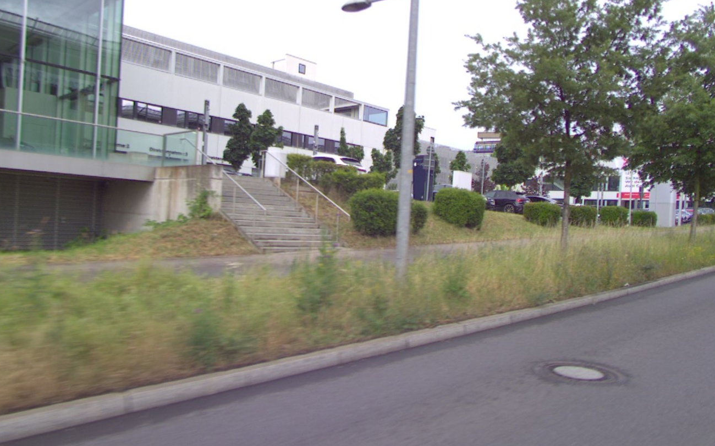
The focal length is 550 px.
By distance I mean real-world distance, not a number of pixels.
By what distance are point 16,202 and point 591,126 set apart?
17.0 m

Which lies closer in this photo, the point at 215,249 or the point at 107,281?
the point at 107,281

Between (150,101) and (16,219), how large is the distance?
30265mm

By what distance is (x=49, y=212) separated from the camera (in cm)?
1785

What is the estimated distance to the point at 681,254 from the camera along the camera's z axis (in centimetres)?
1603

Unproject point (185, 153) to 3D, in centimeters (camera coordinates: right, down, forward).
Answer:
(-1538, -599, 4766)

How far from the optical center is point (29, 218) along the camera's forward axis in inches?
684

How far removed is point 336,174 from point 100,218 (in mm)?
8669

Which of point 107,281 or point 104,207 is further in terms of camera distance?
point 104,207

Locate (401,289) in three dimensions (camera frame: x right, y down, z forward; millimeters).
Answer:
(607, 891, 7727)

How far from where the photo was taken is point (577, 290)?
1033 centimetres

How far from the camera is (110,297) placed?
6.28m

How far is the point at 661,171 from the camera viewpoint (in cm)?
2333

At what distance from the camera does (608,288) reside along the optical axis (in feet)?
36.6

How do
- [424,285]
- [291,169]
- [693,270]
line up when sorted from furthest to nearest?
[291,169], [693,270], [424,285]

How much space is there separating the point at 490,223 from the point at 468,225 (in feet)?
8.04

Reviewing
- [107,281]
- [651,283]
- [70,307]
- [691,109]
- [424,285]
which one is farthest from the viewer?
[691,109]

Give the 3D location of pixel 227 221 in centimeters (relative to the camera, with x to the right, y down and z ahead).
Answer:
(-343, -3, 1415)

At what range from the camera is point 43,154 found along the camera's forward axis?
46.5 feet

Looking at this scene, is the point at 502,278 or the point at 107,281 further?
the point at 502,278

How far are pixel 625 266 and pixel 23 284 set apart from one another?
39.1 ft

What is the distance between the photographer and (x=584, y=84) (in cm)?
1205

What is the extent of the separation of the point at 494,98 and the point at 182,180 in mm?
8738
